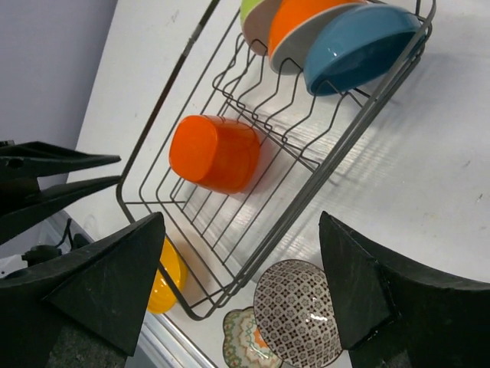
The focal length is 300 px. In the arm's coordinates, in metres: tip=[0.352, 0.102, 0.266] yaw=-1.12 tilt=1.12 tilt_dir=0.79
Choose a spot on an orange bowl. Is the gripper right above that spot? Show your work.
Orange bowl: pixel (300, 19)
Going straight down, the gripper lands at: (369, 221)
Error right in the picture ≈ -0.019 m
Error up in the picture ≈ 0.187 m
Picture right, in the arm's axes = (cos(yaw), sin(yaw)) = (cos(-1.12), sin(-1.12)) = (0.436, -0.900)
Picture up, in the arm's axes = (-sin(yaw), cos(yaw)) = (0.900, 0.436)
Move = error right × picture right + error up × picture up = -0.019 × (0.436, -0.900) + 0.187 × (0.900, 0.436) = (0.160, 0.099) m
Goal = tip + move = (0.352, 0.102) + (0.160, 0.099) = (0.512, 0.201) m
Distance to move = √(0.160² + 0.099²) = 0.188 m
Lined up (within 0.02 m)? 0.188 ≥ 0.02, so no
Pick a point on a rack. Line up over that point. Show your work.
Rack: pixel (227, 233)
Going straight down, the gripper lands at: (369, 221)
Error right in the picture ≈ -0.216 m
Error up in the picture ≈ -0.018 m
Picture right, in the arm's axes = (cos(yaw), sin(yaw)) = (cos(-1.12), sin(-1.12)) = (0.436, -0.900)
Picture up, in the arm's axes = (-sin(yaw), cos(yaw)) = (0.900, 0.436)
Move = error right × picture right + error up × picture up = -0.216 × (0.436, -0.900) + (-0.018) × (0.900, 0.436) = (-0.110, 0.187) m
Goal = tip + move = (0.352, 0.102) + (-0.110, 0.187) = (0.242, 0.289) m
Distance to move = √((-0.110)² + 0.187²) = 0.217 m
Lined up before the move (within 0.02 m)? 0.217 ≥ 0.02, so no
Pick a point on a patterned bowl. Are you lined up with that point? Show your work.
Patterned bowl: pixel (293, 308)
Going straight down, the gripper lands at: (369, 221)
Error right in the picture ≈ -0.093 m
Error up in the picture ≈ -0.108 m
Picture right, in the arm's axes = (cos(yaw), sin(yaw)) = (cos(-1.12), sin(-1.12)) = (0.436, -0.900)
Picture up, in the arm's axes = (-sin(yaw), cos(yaw)) = (0.900, 0.436)
Move = error right × picture right + error up × picture up = -0.093 × (0.436, -0.900) + (-0.108) × (0.900, 0.436) = (-0.138, 0.037) m
Goal = tip + move = (0.352, 0.102) + (-0.138, 0.037) = (0.214, 0.139) m
Distance to move = √((-0.138)² + 0.037²) = 0.143 m
Lined up (within 0.02 m)? 0.143 ≥ 0.02, so no
